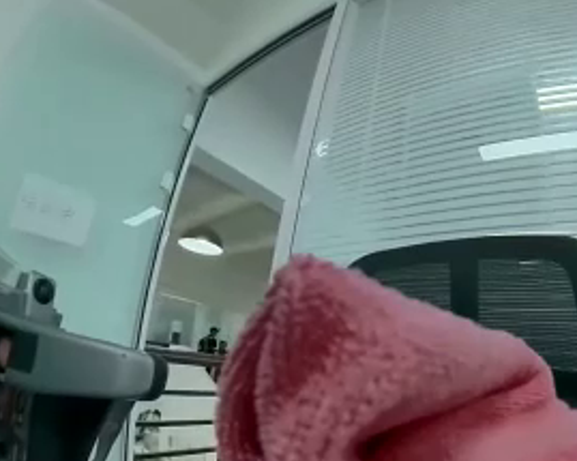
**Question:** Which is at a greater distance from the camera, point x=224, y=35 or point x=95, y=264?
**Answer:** Point x=224, y=35

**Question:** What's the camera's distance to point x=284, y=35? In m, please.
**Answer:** Approx. 1.43 m

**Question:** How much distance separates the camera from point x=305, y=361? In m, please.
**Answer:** Approx. 0.06 m

